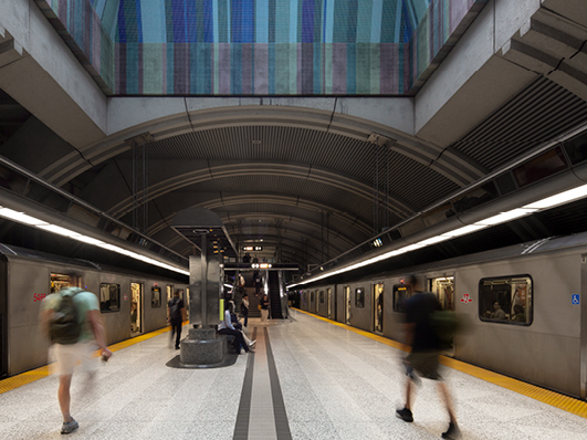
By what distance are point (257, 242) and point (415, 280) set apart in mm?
31990

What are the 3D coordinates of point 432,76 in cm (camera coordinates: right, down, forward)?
(250, -259, 859)

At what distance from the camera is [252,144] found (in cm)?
1206

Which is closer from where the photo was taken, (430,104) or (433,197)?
(430,104)

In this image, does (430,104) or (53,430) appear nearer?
(53,430)

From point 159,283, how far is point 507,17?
1435cm

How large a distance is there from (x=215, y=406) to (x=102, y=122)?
249 inches

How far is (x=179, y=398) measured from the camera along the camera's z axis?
5.68 metres

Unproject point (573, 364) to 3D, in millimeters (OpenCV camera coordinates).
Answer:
(3416, 1774, 5977)

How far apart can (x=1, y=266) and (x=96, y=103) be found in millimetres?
3670

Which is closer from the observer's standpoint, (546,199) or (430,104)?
(546,199)

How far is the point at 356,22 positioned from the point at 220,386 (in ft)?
24.0

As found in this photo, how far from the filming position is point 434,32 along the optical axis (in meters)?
8.03

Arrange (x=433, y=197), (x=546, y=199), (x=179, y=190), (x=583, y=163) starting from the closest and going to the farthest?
(x=583, y=163) < (x=546, y=199) < (x=433, y=197) < (x=179, y=190)

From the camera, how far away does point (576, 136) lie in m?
3.92

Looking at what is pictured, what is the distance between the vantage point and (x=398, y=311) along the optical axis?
12503 mm

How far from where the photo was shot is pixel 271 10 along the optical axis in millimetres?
9135

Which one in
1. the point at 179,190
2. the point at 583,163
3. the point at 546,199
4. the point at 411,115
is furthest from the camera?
the point at 179,190

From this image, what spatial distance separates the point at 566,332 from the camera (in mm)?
6122

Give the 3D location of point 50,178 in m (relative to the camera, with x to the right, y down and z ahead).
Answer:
(-5.33, -0.91, 9.69)

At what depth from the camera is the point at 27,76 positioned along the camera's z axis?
649cm

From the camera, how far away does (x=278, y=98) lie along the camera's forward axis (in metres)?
9.44

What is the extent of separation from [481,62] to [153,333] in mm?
12993
